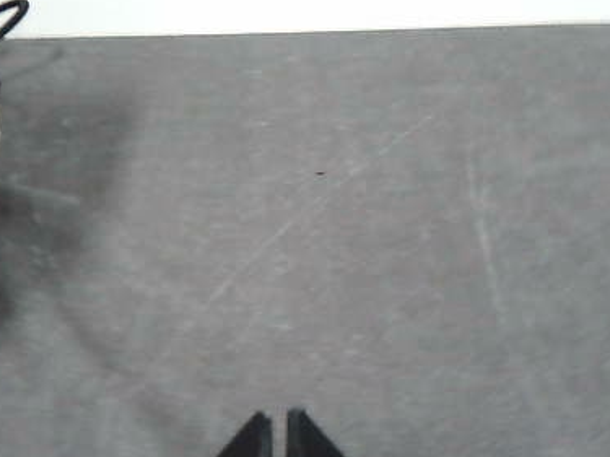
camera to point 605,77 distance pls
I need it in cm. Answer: 59.9 cm
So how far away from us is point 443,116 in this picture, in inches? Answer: 20.8 in
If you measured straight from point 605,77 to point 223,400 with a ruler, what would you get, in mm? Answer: 454 mm
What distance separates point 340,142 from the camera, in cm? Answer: 49.3 cm
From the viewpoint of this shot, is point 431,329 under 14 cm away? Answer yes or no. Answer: no
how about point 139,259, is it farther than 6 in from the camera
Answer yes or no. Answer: yes
